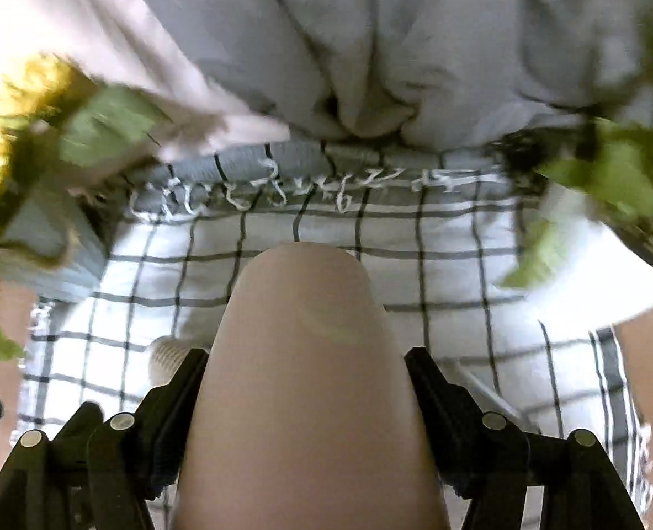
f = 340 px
The pink cup @ [308, 416] and the checked cloth @ [457, 267] are twenty-seven centimetres apart.
By my estimate, the checked cloth @ [457, 267] is thirty-one centimetres from the camera.
The depth of the pink cup @ [308, 416] is seven centimetres.
